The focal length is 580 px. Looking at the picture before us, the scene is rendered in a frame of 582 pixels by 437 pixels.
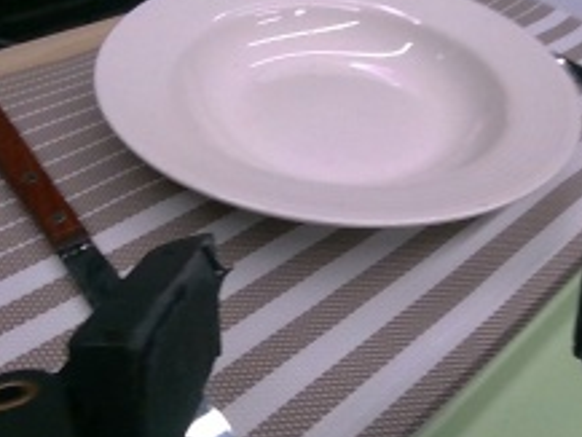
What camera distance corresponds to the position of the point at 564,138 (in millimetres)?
234

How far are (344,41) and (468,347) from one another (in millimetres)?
193

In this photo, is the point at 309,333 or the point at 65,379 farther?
the point at 309,333

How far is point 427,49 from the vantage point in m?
0.315

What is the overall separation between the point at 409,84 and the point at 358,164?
0.248ft

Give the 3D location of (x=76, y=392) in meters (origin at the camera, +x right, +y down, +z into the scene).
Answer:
(-0.024, 0.020, 0.068)

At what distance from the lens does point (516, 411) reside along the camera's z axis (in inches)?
7.02

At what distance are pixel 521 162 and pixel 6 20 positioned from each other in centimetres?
170.1

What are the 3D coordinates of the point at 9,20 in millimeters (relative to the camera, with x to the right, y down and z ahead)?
(-736, -522, 1624)

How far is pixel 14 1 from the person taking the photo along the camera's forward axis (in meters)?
1.701

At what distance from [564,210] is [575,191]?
1.7cm

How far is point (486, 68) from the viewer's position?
0.289 meters

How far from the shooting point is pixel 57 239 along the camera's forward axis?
0.220 m

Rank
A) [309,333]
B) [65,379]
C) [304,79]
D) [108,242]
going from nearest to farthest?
[65,379], [309,333], [108,242], [304,79]

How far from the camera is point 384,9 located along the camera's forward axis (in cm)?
32.4

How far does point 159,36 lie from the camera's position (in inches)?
11.05

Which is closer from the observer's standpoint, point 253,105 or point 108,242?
point 108,242

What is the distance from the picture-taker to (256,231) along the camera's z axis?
235 millimetres

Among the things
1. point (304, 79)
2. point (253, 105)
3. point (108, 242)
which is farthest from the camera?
point (304, 79)

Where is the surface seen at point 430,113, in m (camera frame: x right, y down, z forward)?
(0.071, -0.053, 0.292)

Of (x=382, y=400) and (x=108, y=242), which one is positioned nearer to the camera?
(x=382, y=400)

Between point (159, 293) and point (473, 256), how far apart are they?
176mm
